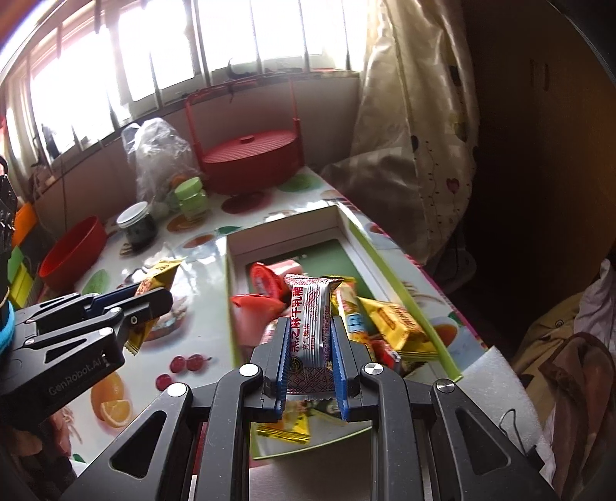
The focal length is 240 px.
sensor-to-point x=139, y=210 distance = 0.337 m
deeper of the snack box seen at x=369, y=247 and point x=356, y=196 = point x=356, y=196
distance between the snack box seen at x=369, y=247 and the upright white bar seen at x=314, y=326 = 0.145 m
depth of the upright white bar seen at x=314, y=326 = 0.112 m
